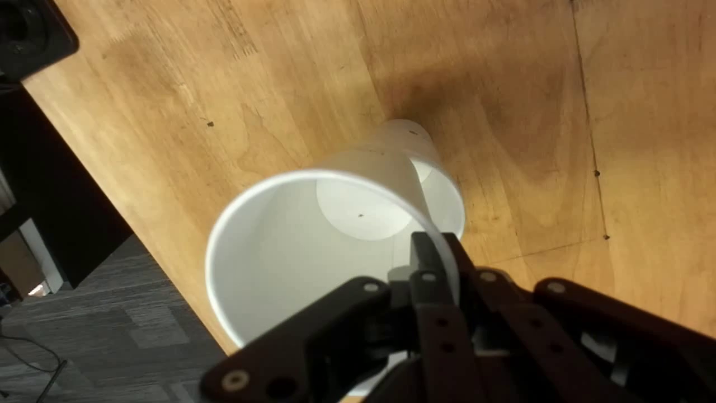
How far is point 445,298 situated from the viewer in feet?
0.380

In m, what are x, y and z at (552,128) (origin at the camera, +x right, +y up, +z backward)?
(0.157, 0.062, -0.335)

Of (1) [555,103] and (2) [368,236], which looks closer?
(2) [368,236]

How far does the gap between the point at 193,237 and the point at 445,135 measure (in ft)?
0.924

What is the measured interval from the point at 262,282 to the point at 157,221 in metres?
0.299

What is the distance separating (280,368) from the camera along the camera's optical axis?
88 mm

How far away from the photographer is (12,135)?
37.31 inches

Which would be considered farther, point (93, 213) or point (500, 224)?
point (93, 213)

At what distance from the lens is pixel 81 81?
36.8 cm

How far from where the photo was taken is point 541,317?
3.93 inches

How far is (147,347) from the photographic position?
191.8cm

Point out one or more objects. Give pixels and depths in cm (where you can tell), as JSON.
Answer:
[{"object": "standing cup", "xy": [448, 195]}, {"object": "held cup", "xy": [269, 247], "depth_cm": 19.9}]

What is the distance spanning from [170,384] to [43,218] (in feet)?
4.482

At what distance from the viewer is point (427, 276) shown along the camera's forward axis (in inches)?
5.04

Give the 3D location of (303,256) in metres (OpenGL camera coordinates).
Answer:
(-0.031, -0.028, -0.222)

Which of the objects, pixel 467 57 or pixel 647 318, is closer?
pixel 647 318

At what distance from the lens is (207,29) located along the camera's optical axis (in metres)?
0.332

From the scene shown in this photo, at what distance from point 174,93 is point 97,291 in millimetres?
1776
